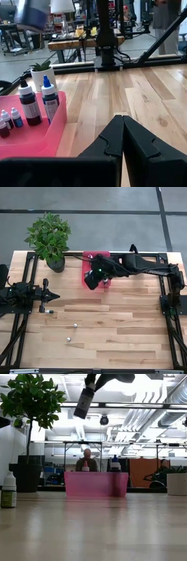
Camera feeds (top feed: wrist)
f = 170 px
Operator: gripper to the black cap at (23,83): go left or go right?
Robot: Left
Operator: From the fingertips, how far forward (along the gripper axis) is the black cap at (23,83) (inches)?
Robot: 10.7 in
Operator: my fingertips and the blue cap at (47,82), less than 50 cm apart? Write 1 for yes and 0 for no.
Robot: 1
